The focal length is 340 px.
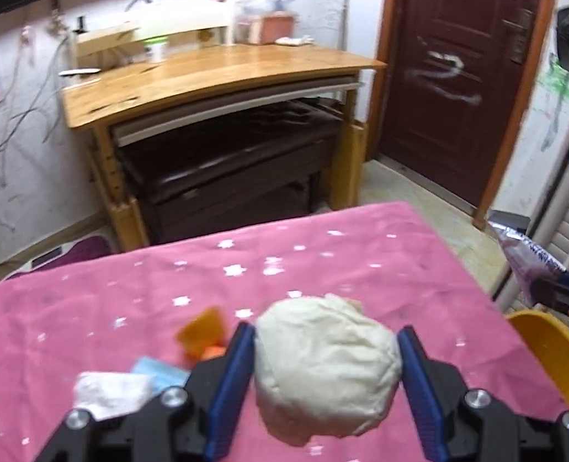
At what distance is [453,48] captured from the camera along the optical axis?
1385 millimetres

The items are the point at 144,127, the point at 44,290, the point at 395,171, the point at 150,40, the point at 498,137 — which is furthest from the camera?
the point at 395,171

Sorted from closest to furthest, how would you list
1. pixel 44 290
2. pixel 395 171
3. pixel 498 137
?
pixel 44 290 < pixel 498 137 < pixel 395 171

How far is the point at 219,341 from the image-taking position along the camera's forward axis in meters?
0.233

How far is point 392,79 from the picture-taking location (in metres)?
1.780

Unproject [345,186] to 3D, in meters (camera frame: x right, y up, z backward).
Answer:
(0.277, 0.208, -1.544)

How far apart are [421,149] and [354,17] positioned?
0.915m

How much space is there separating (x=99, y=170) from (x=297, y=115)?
816 mm

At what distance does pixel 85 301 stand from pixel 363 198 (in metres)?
1.631

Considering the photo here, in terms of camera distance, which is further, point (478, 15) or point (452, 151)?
point (452, 151)

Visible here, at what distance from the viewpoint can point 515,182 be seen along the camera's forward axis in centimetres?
134.5

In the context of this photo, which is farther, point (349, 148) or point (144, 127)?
point (349, 148)

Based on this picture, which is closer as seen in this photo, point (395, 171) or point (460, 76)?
point (460, 76)

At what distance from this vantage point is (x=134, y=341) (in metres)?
0.252

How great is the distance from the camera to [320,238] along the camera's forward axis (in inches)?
13.84

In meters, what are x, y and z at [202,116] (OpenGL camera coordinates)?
(-0.239, 0.328, -0.924)

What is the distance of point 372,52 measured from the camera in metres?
1.746

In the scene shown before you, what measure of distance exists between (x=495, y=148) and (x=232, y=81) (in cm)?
128.2

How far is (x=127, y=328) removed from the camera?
261mm

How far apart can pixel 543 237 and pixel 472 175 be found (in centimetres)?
89.7

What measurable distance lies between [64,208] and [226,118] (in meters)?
0.872

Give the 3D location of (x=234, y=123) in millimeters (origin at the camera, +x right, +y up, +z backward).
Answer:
(-202, 419, -1284)

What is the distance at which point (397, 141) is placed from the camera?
76.17 inches
